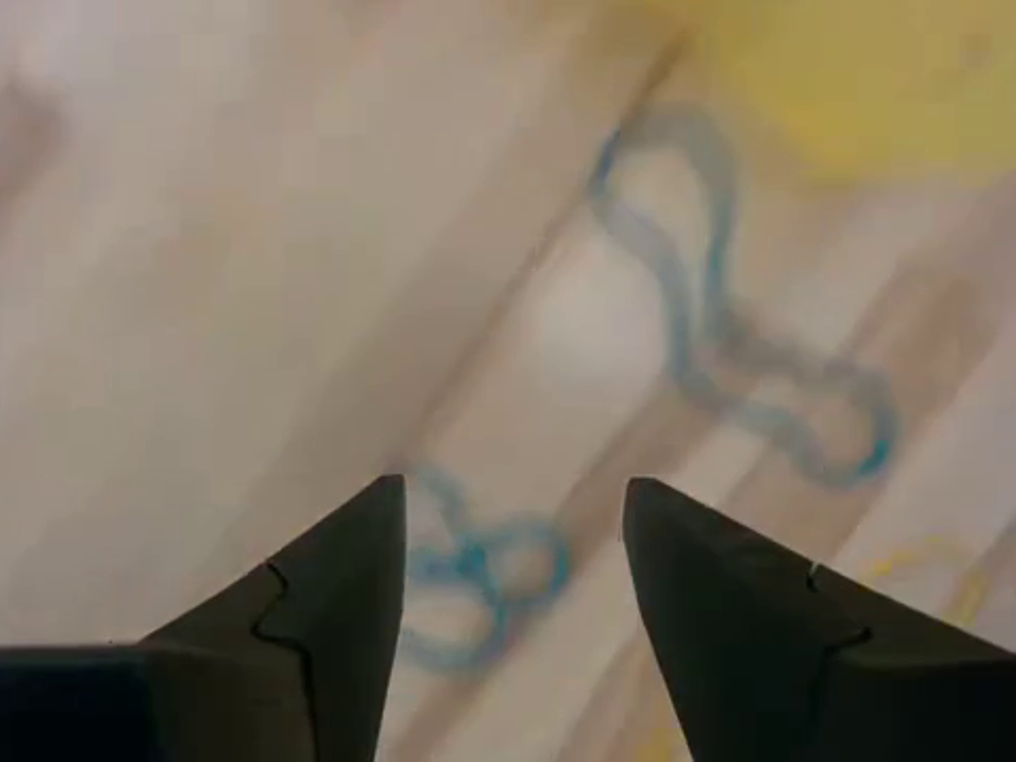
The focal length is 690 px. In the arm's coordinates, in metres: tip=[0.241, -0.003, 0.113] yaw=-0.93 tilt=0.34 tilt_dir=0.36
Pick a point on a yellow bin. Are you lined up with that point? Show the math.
Yellow bin: at (909, 85)
Where the gripper would land: (455, 440)
Gap right in the picture ≈ 0.146 m
Gap up in the picture ≈ 0.113 m
Picture right, in the arm's axes = (cos(yaw), sin(yaw)) = (cos(-0.93), sin(-0.93)) = (0.598, -0.802)
Picture up, in the arm's axes = (-sin(yaw), cos(yaw)) = (0.802, 0.598)
Move = gap right * picture right + gap up * picture up = 0.146 * (0.598, -0.802) + 0.113 * (0.802, 0.598) = (0.178, -0.050) m
Goal = tip + move = (0.241, -0.003) + (0.178, -0.050) = (0.419, -0.053) m
Length of the move = sqrt(0.178^2 + (-0.050)^2) = 0.185 m
Lined up (within 0.02 m)? 0.185 >= 0.02, so no
